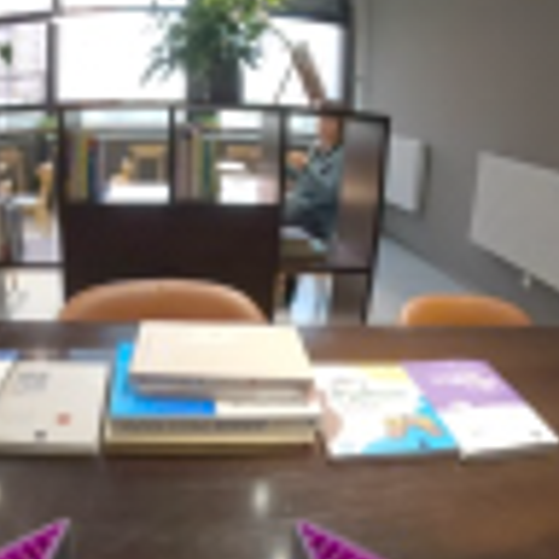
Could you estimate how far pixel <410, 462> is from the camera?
Around 63.5cm.
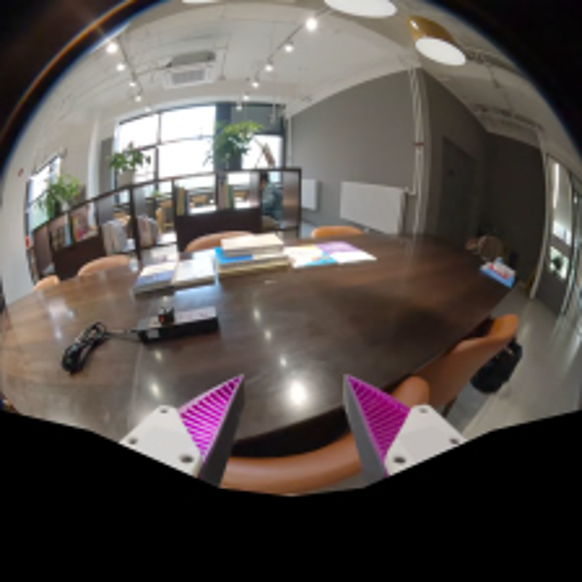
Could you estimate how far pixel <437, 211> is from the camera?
Around 255.8cm.
